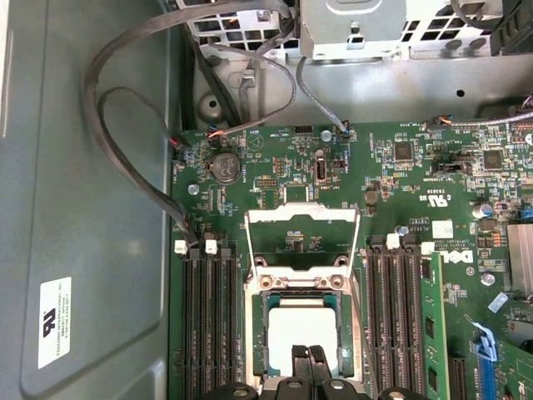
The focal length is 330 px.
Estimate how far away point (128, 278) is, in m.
0.179
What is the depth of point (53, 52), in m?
0.126
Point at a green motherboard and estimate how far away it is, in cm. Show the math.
Pixel: (441, 191)
Endpoints: (171, 260), (511, 261)
Apparent size = sqrt((511 - 171)^2 + (261 - 260)^2) = 340 px
Actual size ≈ 22.5 cm
Distance from the camera = focal length * actual size / apparent size = 330 * 22.5 / 340 = 21.8 cm
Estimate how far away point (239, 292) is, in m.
0.223
